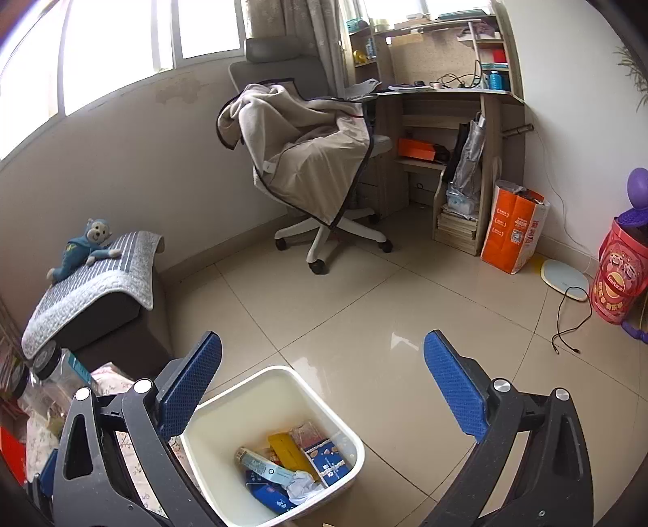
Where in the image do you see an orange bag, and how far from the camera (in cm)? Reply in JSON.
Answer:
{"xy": [512, 227], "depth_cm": 74.4}

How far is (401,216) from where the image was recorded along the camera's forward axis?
1388 millimetres

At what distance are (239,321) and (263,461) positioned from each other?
0.570m

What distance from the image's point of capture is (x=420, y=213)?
1.397m

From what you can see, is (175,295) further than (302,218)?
No

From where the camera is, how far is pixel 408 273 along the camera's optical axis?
947 millimetres

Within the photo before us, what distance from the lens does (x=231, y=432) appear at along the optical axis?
1.152 feet

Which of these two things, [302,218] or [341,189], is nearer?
[341,189]

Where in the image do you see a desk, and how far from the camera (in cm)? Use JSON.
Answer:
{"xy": [445, 93], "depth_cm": 70.9}

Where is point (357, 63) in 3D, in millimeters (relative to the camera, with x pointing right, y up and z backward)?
(214, 1291, -1207)

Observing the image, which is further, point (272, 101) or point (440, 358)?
point (272, 101)

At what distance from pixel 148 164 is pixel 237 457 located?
3.860 feet

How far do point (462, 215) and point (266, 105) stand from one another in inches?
35.44

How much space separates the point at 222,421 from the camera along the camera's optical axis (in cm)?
33.4

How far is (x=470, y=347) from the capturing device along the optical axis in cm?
61.3

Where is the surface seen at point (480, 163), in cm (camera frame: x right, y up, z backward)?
(59.2, 38.8, -76.0)

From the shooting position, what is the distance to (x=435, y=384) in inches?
21.70

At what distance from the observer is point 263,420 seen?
379 mm

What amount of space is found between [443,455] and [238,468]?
1.434 feet
